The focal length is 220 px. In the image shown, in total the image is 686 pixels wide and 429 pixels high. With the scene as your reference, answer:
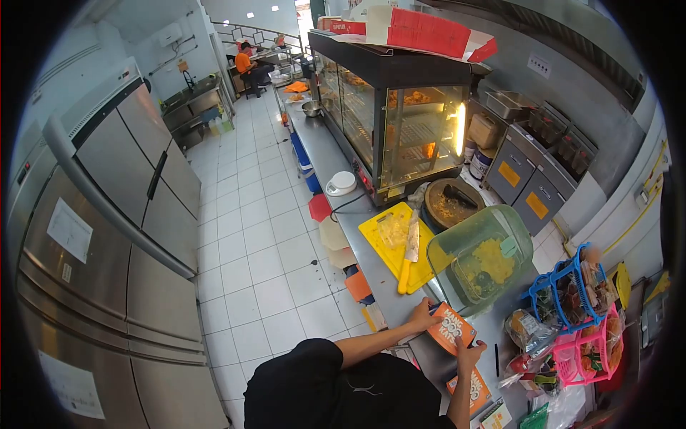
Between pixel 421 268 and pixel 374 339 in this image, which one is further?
pixel 421 268

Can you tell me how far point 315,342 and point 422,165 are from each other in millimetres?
824

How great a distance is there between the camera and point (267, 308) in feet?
5.035

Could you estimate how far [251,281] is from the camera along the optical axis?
1695 millimetres

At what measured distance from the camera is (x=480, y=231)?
0.780 m

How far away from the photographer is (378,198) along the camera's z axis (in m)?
0.905

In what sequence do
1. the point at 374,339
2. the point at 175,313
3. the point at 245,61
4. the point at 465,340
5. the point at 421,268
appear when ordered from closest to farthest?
the point at 374,339 → the point at 465,340 → the point at 421,268 → the point at 175,313 → the point at 245,61

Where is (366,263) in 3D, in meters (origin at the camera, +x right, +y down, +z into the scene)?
(0.093, 0.166, 0.823)

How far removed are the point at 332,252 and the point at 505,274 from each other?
1103mm

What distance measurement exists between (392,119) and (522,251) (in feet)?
2.613

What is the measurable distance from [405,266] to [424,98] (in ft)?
2.218

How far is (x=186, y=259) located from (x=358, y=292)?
4.654ft

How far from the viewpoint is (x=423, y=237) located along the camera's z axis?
0.836 m

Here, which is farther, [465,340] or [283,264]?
[283,264]

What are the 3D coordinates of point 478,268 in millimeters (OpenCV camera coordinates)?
(557, 198, 756)

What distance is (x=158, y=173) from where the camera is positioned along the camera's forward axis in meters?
1.344

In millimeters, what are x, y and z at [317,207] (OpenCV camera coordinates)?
(-194, -96, 1691)

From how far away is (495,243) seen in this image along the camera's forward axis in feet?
2.476

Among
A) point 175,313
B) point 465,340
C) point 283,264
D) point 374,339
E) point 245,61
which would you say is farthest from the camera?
point 245,61

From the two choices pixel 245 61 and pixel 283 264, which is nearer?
pixel 283 264

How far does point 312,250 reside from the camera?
1.829m

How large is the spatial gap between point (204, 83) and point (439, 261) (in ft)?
14.563

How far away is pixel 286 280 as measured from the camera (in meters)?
1.692
